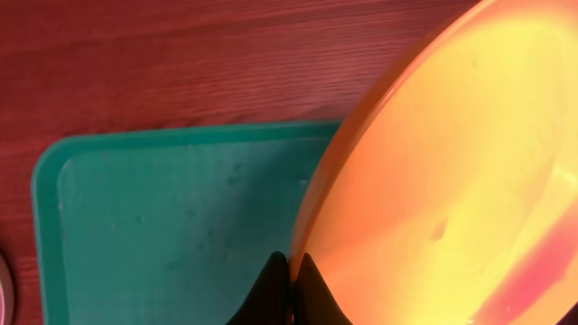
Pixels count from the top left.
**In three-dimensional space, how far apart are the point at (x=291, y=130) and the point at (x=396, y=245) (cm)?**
18.4 centimetres

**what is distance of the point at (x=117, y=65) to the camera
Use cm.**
28.9 centimetres

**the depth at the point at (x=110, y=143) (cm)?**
28.6 centimetres

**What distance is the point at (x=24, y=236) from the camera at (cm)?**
29.8 centimetres

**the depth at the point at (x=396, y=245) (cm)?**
11.6 centimetres

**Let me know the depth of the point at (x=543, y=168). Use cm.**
12.6 centimetres

